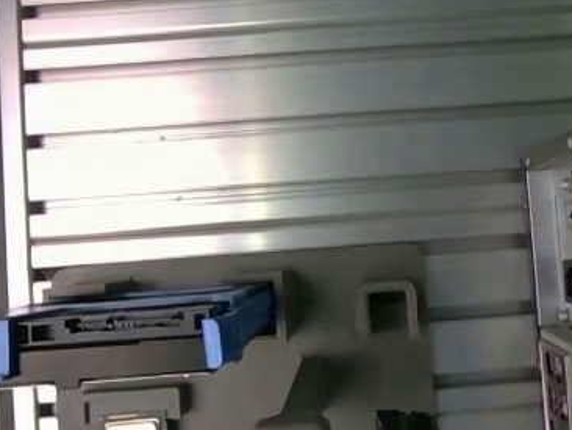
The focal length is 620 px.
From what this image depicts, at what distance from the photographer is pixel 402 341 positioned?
35.8 cm

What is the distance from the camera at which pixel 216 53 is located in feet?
1.25

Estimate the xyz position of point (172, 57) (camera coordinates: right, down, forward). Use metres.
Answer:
(-0.068, -0.096, 0.385)

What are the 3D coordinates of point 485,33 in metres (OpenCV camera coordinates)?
(0.122, -0.111, 0.364)

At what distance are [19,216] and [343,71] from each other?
0.21 m

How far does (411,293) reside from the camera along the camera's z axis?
0.32 m

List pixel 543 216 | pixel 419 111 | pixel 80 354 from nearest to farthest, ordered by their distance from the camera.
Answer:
pixel 80 354 < pixel 543 216 < pixel 419 111

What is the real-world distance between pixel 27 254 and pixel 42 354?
0.593 feet

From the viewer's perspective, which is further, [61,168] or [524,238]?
[61,168]

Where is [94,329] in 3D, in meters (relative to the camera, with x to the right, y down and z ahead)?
(-0.065, 0.039, 0.223)

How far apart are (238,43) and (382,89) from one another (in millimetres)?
92

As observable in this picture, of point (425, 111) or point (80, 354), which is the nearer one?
point (80, 354)

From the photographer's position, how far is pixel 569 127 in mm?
357

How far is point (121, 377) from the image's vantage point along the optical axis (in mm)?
221

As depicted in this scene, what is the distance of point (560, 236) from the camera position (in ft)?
1.11

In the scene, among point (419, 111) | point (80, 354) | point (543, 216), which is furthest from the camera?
point (419, 111)

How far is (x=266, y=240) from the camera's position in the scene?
0.38 meters

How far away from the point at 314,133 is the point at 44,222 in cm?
17.0

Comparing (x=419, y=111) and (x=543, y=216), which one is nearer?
(x=543, y=216)

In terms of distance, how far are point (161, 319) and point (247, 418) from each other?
0.17m

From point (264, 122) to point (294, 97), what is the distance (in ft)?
0.08

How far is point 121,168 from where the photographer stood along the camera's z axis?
386 mm

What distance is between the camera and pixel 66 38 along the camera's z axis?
1.286 ft
